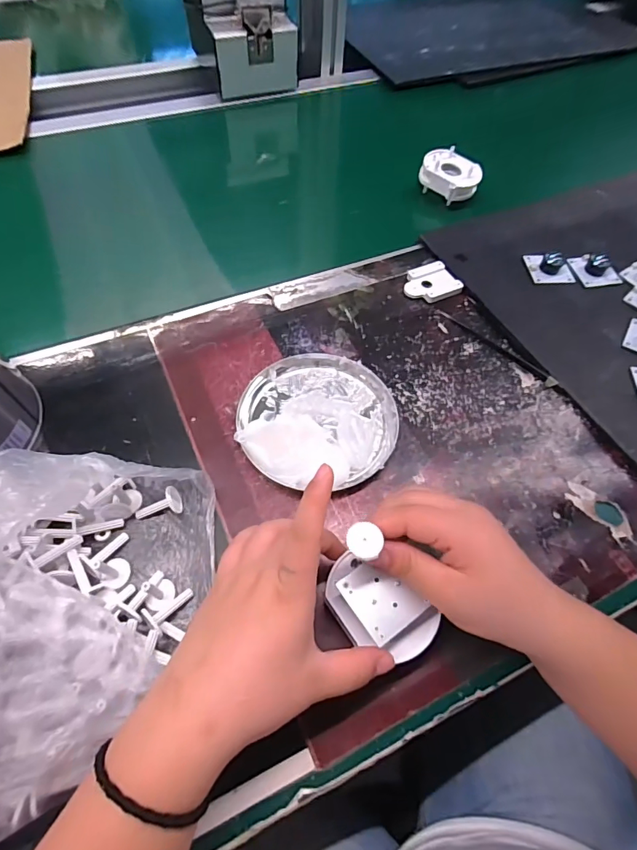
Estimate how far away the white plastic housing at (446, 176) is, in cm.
53.6
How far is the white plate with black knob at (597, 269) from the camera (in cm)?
46.9
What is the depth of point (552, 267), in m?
0.46
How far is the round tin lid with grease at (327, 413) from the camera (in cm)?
36.1
